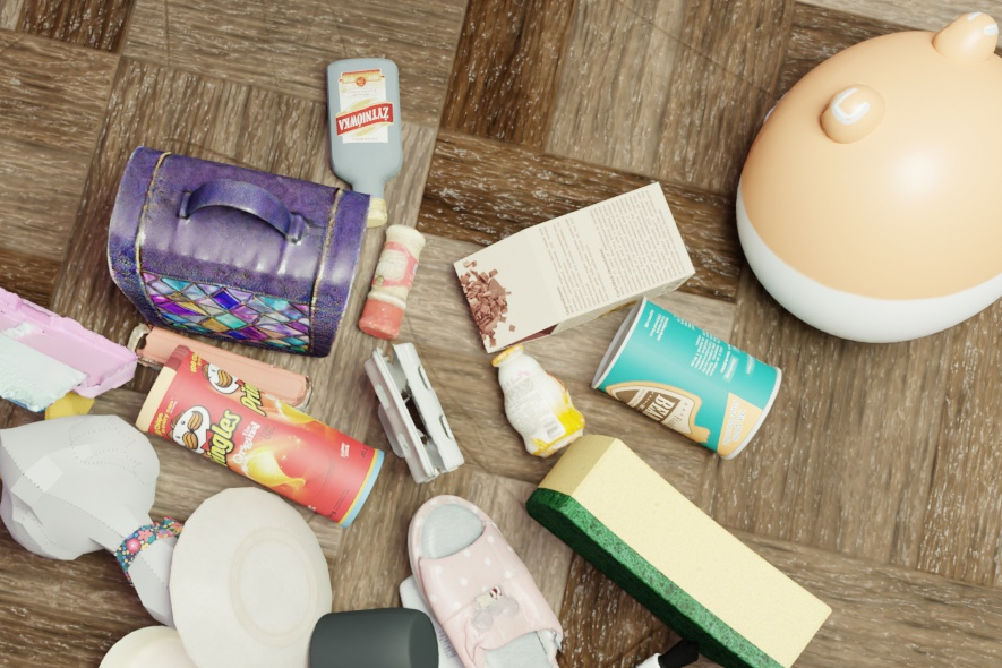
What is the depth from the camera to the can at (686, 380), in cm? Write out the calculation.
Edges: (614, 336), (766, 417)
Real size across the line of sight ≈ 16.4 cm
Size in pixels = √((766 - 614)² + (417 - 336)²) = 172 px
Focal length ≈ 1040 px
Depth = focal length · real size / size in pixels = 1040 · 16.4 / 172 = 99.2 cm
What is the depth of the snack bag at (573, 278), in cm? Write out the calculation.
Edges: (469, 306), (678, 229)
Real size across the line of sight ≈ 21.8 cm
Size in pixels = √((678 - 469)² + (306 - 229)²) = 223 px
Depth = focal length · real size / size in pixels = 1040 · 21.8 / 223 = 101.7 cm
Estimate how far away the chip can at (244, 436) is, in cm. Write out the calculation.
Edges: (154, 384), (371, 492)
Real size across the line of sight ≈ 22.4 cm
Size in pixels = √((371 - 154)² + (492 - 384)²) = 242 px
Depth = focal length · real size / size in pixels = 1040 · 22.4 / 242 = 96.3 cm
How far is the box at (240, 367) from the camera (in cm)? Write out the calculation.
Edges: (127, 340), (311, 392)
Real size across the line of sight ≈ 18.5 cm
Size in pixels = √((311 - 127)² + (392 - 340)²) = 191 px
Depth = focal length · real size / size in pixels = 1040 · 18.5 / 191 = 100.7 cm
